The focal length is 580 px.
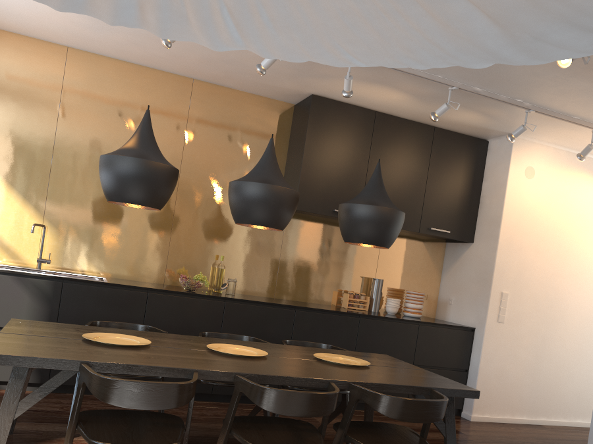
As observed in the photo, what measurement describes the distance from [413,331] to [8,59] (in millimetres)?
4213

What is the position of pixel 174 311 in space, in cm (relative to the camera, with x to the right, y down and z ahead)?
(-98, 72, 465)

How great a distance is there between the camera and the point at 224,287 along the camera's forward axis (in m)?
5.18

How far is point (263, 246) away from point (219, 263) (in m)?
0.46

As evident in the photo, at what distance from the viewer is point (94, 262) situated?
16.8ft

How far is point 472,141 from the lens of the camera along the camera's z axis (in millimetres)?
5939

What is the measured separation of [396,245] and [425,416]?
11.5 feet

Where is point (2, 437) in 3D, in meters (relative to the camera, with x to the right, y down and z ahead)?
(-1.24, 0.91, 2.39)

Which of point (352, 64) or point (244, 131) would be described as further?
point (244, 131)

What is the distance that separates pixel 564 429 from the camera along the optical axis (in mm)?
5673

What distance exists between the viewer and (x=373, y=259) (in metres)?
6.06

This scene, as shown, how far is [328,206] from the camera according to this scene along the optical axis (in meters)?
5.38

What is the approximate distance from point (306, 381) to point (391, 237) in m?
1.09

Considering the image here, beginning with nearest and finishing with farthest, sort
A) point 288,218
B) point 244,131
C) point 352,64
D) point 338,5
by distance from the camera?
point 338,5, point 352,64, point 288,218, point 244,131

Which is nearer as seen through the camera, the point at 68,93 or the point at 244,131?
the point at 68,93

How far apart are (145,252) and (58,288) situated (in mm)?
1026

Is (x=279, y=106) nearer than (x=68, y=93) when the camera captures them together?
No

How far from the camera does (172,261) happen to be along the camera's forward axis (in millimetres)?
5353

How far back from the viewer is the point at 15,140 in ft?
16.2

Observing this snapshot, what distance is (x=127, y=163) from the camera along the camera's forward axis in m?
2.94

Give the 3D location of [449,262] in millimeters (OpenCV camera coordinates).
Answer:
(1645, 441, 6256)

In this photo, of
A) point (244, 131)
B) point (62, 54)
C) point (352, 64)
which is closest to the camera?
point (352, 64)

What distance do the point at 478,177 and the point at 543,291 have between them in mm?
1308
